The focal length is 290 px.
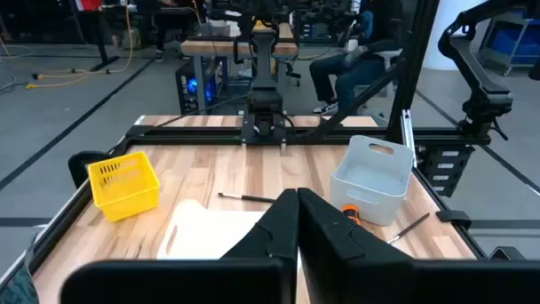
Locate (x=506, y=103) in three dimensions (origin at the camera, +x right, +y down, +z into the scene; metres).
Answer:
(0.609, -0.125, 0.724)

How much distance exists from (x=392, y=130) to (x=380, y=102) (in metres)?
2.242

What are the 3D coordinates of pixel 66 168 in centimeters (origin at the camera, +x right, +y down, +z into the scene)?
(-151.1, 12.2, 213.2)

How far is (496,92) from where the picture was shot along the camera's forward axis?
2.378 feet

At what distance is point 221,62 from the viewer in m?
2.757

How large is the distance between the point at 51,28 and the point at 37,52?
49.9 centimetres

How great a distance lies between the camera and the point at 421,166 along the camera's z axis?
0.849 m

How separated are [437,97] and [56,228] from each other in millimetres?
3821

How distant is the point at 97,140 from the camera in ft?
8.163

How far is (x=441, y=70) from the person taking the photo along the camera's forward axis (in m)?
4.341

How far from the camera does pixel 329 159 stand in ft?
2.423

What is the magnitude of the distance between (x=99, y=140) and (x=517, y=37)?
5.118 meters

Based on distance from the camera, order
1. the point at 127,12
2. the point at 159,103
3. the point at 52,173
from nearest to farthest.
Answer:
the point at 52,173
the point at 159,103
the point at 127,12

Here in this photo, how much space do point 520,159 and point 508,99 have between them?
2.168 metres

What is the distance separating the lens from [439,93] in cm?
348.0

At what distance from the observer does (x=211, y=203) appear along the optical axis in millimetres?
594

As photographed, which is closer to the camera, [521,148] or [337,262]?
[337,262]

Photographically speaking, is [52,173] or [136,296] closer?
[136,296]

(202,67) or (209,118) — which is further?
(202,67)

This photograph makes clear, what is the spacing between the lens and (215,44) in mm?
1824

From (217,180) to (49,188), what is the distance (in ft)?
6.144

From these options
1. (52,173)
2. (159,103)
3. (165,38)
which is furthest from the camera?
(165,38)

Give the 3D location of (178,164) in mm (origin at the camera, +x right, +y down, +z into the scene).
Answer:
(-224, 32, 711)
